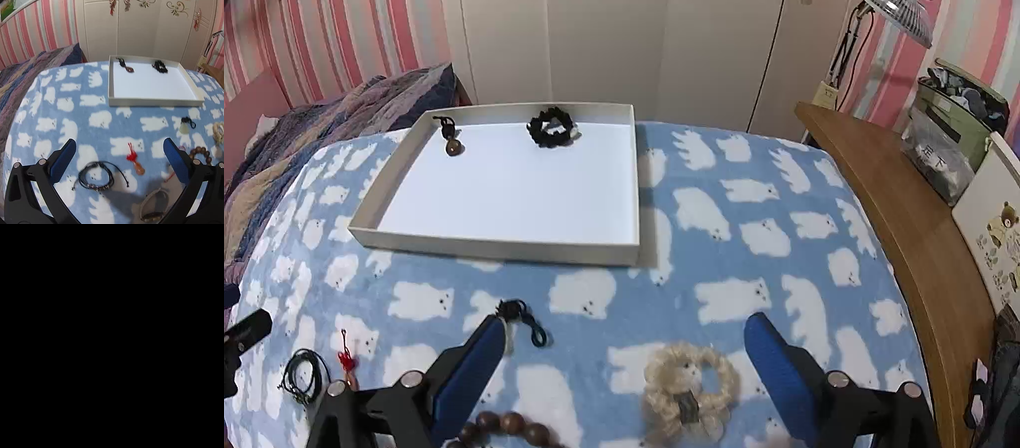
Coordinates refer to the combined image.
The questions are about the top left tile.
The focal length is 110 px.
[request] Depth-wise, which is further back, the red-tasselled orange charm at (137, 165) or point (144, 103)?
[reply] point (144, 103)
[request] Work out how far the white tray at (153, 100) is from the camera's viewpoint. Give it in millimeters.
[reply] about 268 millimeters
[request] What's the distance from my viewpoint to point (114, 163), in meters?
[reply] about 0.21 meters
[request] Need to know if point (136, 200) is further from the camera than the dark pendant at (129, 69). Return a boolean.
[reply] false
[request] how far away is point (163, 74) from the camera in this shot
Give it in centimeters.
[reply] about 38 centimeters
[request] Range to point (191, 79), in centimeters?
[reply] about 32 centimeters
